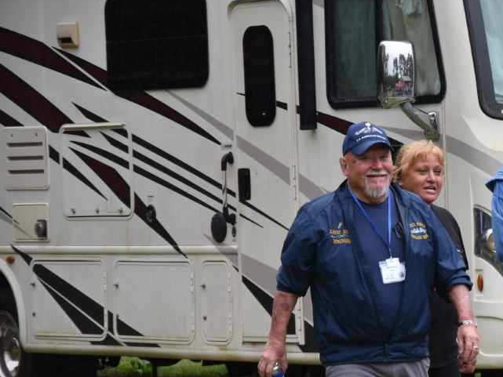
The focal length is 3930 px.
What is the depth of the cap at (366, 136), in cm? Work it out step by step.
Edges: (341, 148), (389, 140)
Real span ≈ 18.5 cm
Apparent span = √((389 − 341)² + (148 − 140)²) = 49 px
Depth = focal length × real span ÷ apparent span = 3930 × 18.5 ÷ 49 = 1483.8 cm
